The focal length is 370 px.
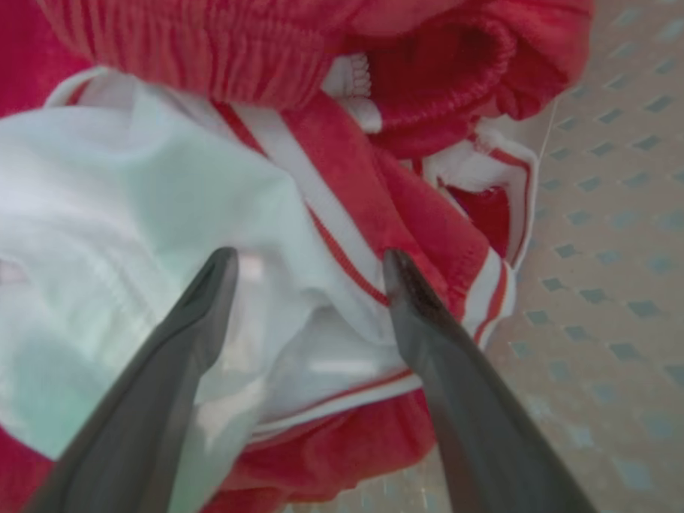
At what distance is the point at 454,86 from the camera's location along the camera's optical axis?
0.10 meters

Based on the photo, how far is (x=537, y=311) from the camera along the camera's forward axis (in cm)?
13.7

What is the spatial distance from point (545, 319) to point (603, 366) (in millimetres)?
25

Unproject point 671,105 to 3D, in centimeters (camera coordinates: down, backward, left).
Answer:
(-4.5, -11.5, -9.9)

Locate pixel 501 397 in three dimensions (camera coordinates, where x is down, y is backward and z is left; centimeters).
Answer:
(2.5, -6.9, -2.8)

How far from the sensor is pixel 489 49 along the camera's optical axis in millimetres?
95

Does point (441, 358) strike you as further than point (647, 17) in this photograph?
No

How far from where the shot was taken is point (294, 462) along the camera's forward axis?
4.16 inches

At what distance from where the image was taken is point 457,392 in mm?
72

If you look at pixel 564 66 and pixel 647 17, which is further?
pixel 647 17

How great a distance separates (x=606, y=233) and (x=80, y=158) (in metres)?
0.15

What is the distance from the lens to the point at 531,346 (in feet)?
0.44

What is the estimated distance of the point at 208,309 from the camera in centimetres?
7.8

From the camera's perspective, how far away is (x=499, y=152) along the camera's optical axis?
0.421 ft

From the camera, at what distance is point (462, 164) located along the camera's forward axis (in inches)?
5.22

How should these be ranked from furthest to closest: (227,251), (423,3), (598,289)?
1. (598,289)
2. (227,251)
3. (423,3)

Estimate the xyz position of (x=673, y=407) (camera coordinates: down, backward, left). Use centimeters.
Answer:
(3.5, -9.0, -7.6)

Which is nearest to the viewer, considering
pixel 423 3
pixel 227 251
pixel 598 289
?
pixel 423 3

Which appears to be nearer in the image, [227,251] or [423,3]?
[423,3]

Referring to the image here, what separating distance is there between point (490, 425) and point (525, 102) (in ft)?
0.32

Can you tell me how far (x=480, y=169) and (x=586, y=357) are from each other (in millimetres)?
67

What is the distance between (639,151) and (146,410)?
0.499 ft
